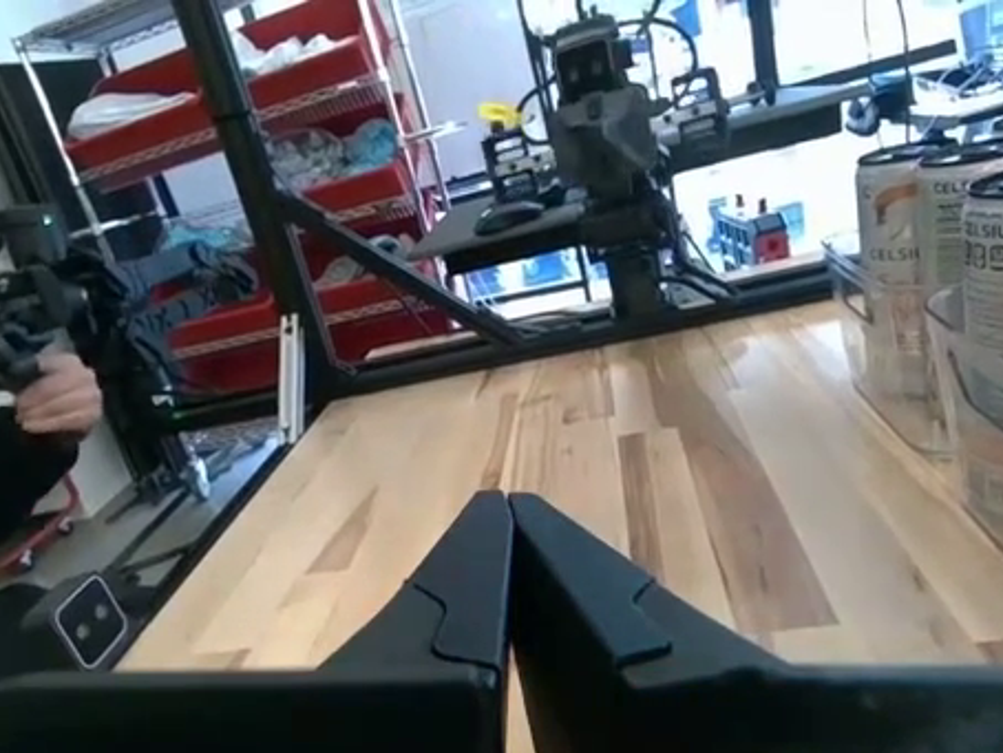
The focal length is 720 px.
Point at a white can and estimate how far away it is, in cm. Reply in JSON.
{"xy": [887, 188], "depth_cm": 41.7}
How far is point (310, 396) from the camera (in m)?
0.799
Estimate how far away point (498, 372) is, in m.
0.725
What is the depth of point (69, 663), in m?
0.414
